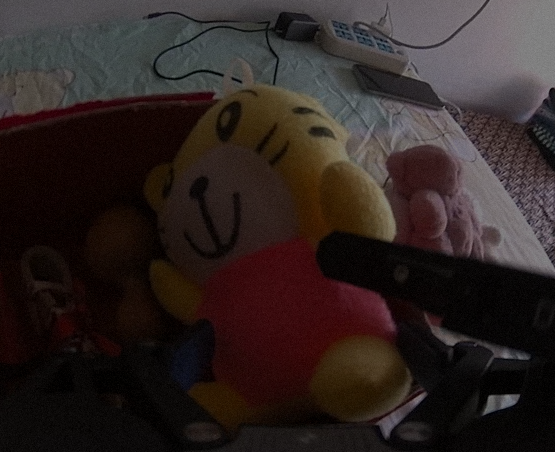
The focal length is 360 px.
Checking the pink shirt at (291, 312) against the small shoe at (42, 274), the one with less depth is the pink shirt.
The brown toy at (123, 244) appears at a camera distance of 213 mm.
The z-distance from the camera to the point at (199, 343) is 122 mm.
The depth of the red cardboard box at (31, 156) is 175 mm.
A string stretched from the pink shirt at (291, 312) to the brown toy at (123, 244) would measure 129 mm.
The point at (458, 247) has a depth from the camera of 262 mm.
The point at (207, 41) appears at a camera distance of 493 mm.
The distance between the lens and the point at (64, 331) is 184 mm.
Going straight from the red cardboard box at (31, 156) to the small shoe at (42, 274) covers 84 mm.
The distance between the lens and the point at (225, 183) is 164 mm.
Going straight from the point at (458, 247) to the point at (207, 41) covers 450 mm.
